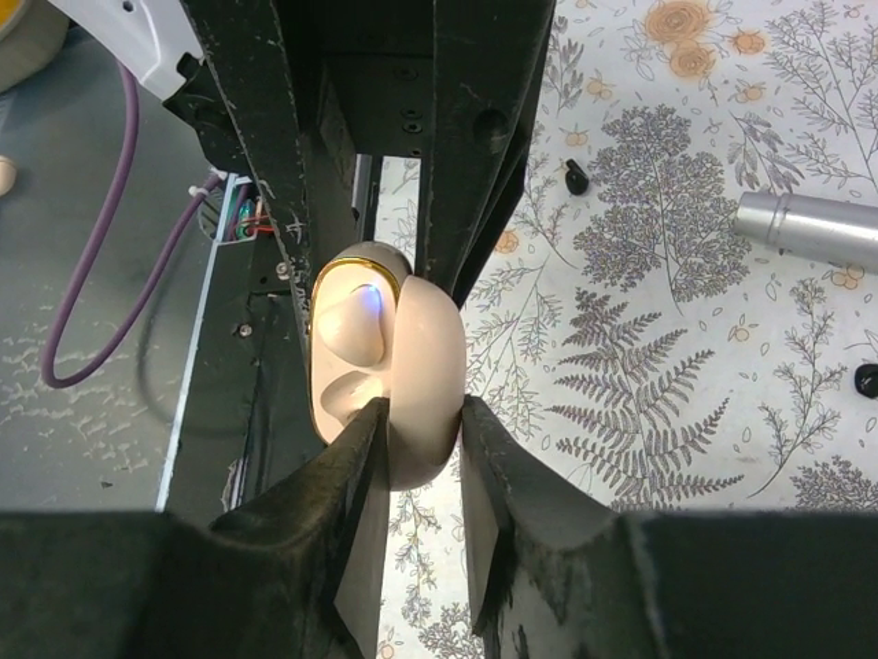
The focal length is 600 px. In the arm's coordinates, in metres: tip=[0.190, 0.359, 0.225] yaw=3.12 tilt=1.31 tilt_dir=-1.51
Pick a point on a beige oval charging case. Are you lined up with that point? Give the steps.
Beige oval charging case: pixel (387, 343)
Going straight down, the gripper lands at: (425, 409)
Offset right in the image: about -0.002 m
Offset up in the image: about 0.011 m
Image right, in the arm's axes = (cos(yaw), sin(yaw)) = (cos(3.12), sin(3.12)) = (-1.000, 0.022)
Image up, in the arm's axes = (-sin(yaw), cos(yaw)) = (-0.022, -1.000)
Move = offset right * image right + offset up * image up = -0.002 * (-1.000, 0.022) + 0.011 * (-0.022, -1.000) = (0.002, -0.011) m
New position = tip + move = (0.190, 0.359) + (0.002, -0.011) = (0.192, 0.348) m
Distance to move = sqrt(0.002^2 + (-0.011)^2) = 0.011 m
Lined up (within 0.02 m)? 0.011 < 0.02, so yes
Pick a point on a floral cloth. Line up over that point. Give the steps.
Floral cloth: pixel (671, 343)
Going straight down, the gripper lands at: (425, 409)
Offset right in the image: about 0.084 m
Offset up in the image: about 0.096 m
Image right, in the arm's axes = (cos(yaw), sin(yaw)) = (cos(3.12), sin(3.12)) = (-1.000, 0.022)
Image up, in the arm's axes = (-sin(yaw), cos(yaw)) = (-0.022, -1.000)
Move = offset right * image right + offset up * image up = 0.084 * (-1.000, 0.022) + 0.096 * (-0.022, -1.000) = (-0.086, -0.094) m
New position = tip + move = (0.190, 0.359) + (-0.086, -0.094) = (0.104, 0.265) m
Distance to move = sqrt((-0.086)^2 + (-0.094)^2) = 0.127 m
Lined up before moving (within 0.02 m)? 0.127 >= 0.02, so no
